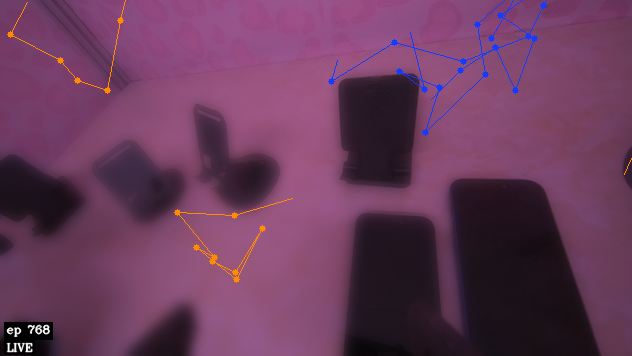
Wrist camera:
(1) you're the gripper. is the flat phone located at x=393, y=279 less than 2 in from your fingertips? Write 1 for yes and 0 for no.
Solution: 0
